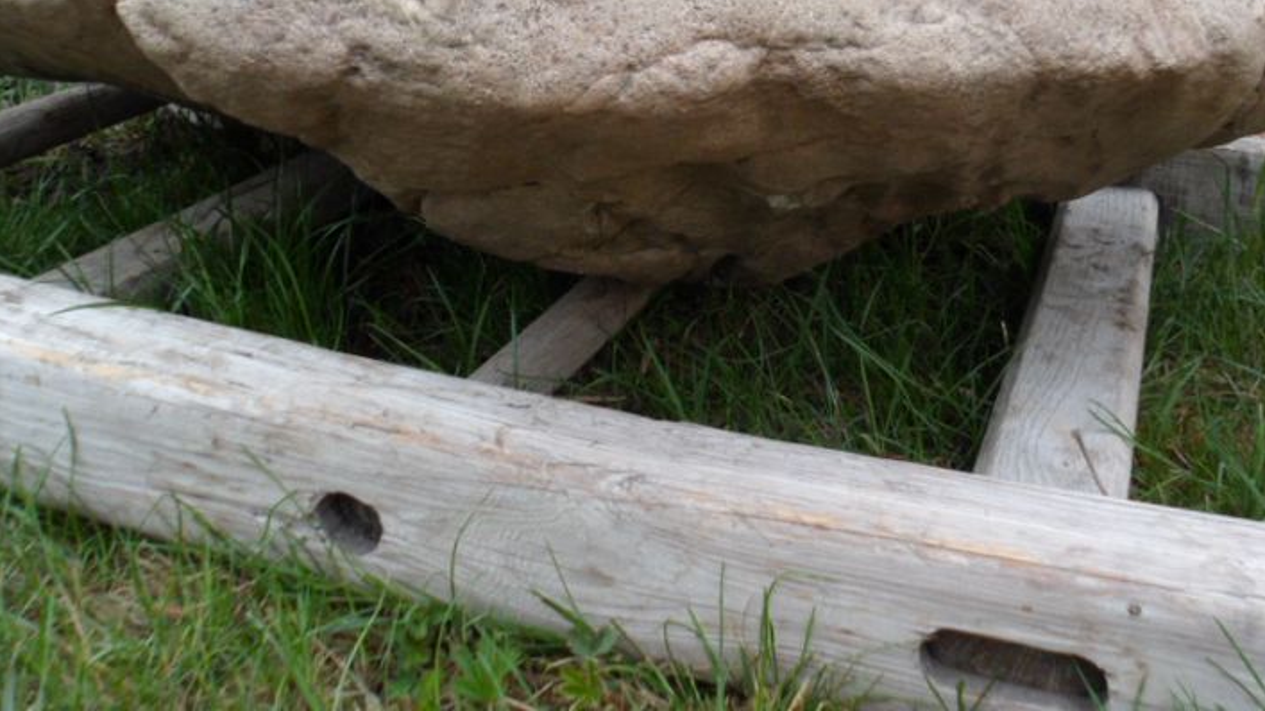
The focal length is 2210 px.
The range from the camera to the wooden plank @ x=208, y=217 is 1.4 metres.
